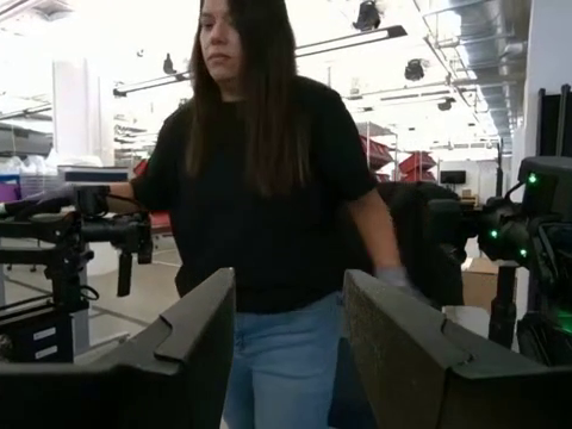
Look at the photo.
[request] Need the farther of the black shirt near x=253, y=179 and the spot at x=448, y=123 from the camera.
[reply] The spot at x=448, y=123
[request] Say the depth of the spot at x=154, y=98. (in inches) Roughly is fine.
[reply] 203 in
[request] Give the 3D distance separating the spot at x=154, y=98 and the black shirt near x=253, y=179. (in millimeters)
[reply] 4978 mm
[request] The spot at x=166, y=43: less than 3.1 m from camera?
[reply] Nope
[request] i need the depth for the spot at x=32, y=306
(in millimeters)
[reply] 823 mm
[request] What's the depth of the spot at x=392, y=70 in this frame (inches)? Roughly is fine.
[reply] 193 in
